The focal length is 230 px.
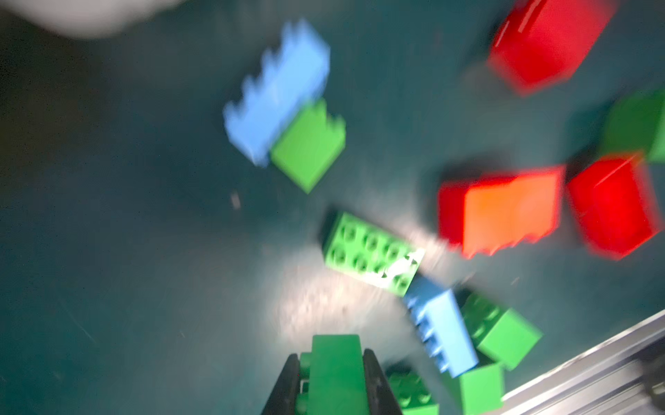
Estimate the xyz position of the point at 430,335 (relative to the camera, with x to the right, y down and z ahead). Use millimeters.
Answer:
(74, 74, 169)

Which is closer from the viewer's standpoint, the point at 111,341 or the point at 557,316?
the point at 111,341

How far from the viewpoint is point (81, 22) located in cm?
13.2

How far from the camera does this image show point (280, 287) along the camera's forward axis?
0.578 feet

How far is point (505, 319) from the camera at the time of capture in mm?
168

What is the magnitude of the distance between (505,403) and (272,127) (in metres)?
0.30

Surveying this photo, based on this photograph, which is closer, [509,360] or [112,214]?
[112,214]

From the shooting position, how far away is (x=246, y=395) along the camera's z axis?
191 mm

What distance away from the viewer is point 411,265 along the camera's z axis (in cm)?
16.3

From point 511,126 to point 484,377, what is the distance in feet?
0.57

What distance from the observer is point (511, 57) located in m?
0.15

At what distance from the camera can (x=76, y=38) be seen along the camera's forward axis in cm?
13.4

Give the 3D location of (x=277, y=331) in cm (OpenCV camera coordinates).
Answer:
(-3.9, 7.7, 18.3)

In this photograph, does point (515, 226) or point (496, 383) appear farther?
point (496, 383)

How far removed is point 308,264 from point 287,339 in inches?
2.37

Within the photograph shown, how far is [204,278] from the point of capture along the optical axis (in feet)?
0.55

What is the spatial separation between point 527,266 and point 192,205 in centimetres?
26.5
